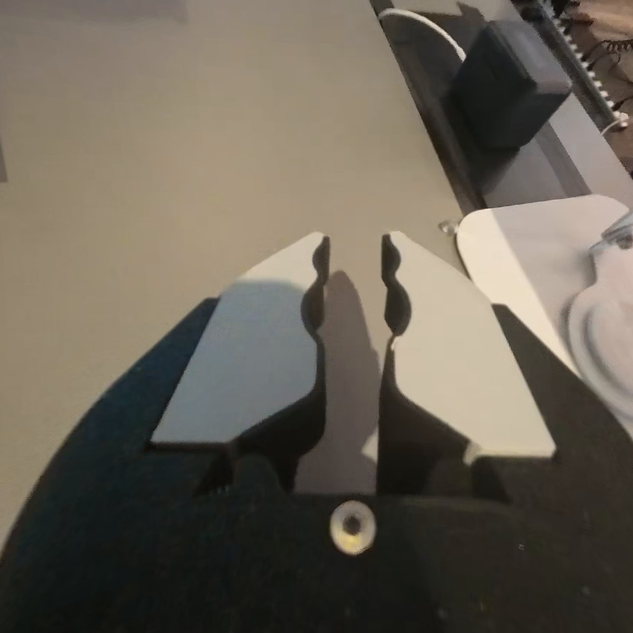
Relative to the camera, the surface at [96, 412] sits at a depth of 7.4 cm.
The depth of the surface at [141, 325] is 19.7 cm.
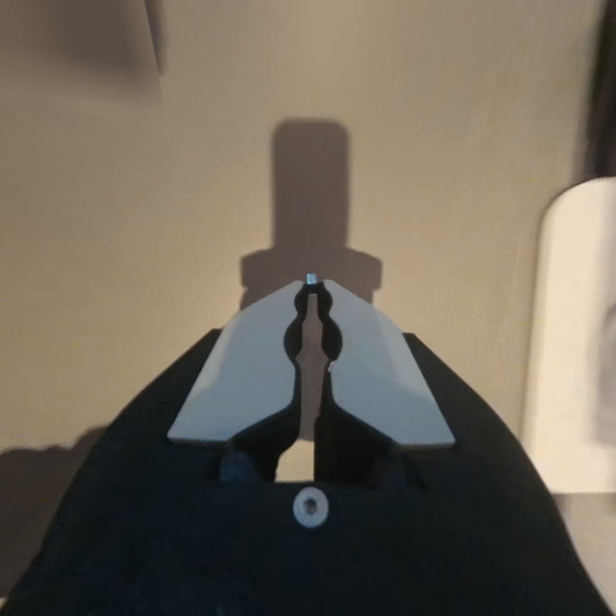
Relative to the camera, the surface at [454, 380] sits at a depth of 7.8 cm.
The depth of the surface at [115, 450] is 6.1 cm.
